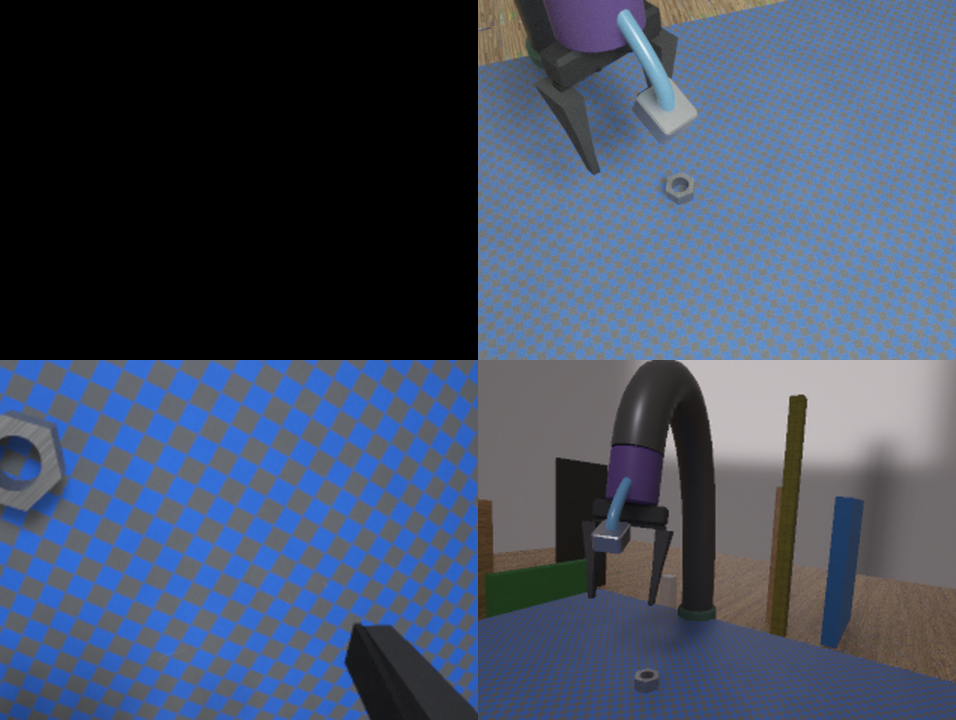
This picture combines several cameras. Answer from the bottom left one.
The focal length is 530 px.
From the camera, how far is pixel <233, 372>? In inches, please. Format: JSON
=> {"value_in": 7.8}
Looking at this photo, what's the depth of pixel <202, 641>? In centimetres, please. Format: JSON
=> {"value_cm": 23.6}
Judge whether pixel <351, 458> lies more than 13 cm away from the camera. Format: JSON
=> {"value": true}
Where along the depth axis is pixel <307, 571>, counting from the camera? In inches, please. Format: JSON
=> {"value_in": 9.3}
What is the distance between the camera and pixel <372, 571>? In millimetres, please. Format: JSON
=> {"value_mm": 242}
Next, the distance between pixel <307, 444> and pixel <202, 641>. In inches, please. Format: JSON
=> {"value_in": 3.9}
